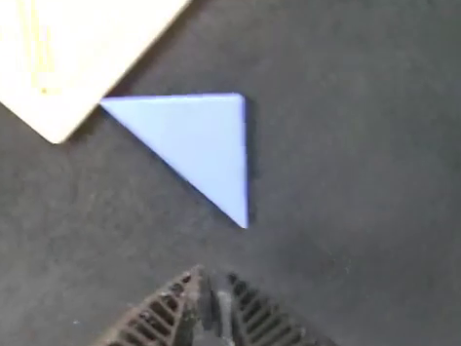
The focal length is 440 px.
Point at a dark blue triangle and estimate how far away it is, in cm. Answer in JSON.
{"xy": [196, 131], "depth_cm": 15.4}
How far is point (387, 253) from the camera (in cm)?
18.8
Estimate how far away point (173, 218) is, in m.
0.168
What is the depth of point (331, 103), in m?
0.164
